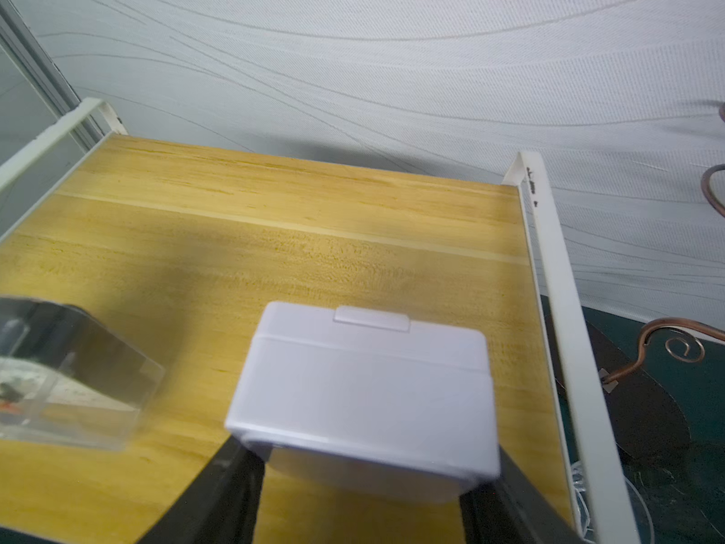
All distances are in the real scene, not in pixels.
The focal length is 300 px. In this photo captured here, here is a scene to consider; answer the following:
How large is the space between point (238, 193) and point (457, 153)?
310mm

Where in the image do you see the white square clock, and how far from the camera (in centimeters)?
(364,391), 7.3 centimeters

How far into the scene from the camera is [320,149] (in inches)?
17.84

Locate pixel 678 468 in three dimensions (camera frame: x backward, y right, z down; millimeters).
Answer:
(-316, 308, 180)

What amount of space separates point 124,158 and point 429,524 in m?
0.255

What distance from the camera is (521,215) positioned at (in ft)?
0.613

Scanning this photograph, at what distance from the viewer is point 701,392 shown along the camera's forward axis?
1.595 feet

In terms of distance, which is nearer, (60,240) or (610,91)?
(60,240)

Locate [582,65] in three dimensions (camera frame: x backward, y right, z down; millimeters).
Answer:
(-293, 206, -181)

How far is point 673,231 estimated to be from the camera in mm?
406

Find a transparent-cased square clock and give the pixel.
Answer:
[16, 372]

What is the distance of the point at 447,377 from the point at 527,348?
8.6 centimetres

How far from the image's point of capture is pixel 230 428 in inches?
2.74

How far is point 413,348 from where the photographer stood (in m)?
0.079

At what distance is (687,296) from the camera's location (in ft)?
1.586

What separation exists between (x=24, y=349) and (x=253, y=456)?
0.065 m

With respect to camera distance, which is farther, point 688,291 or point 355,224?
point 688,291

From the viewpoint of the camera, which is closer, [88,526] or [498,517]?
[498,517]

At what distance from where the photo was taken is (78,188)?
0.181 metres
